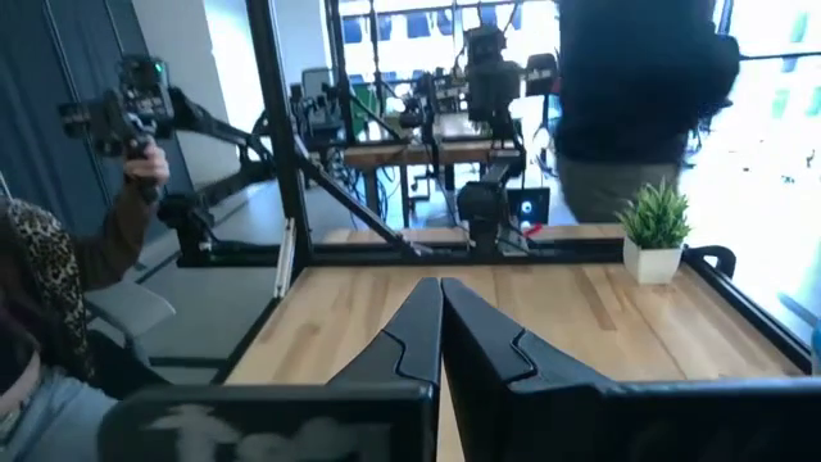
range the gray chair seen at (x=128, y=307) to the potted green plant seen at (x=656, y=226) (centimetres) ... 103.7
